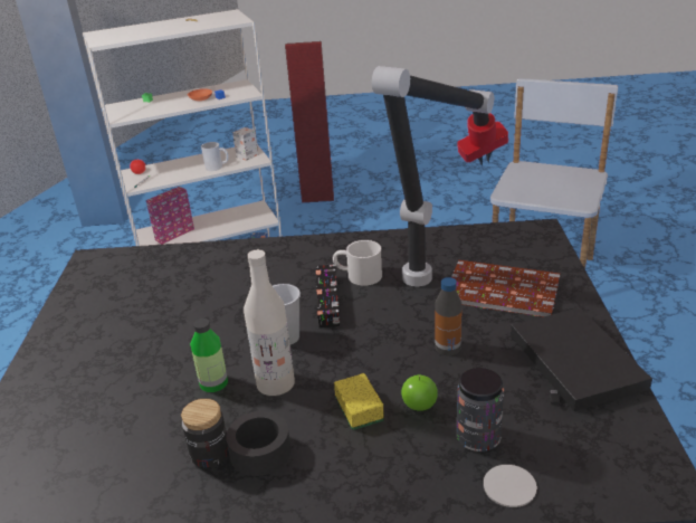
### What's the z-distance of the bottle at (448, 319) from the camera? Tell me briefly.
It's about 1.45 m away.

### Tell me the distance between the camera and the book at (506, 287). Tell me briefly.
Close to 1.67 m.

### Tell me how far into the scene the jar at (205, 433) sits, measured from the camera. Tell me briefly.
1.23 m from the camera.

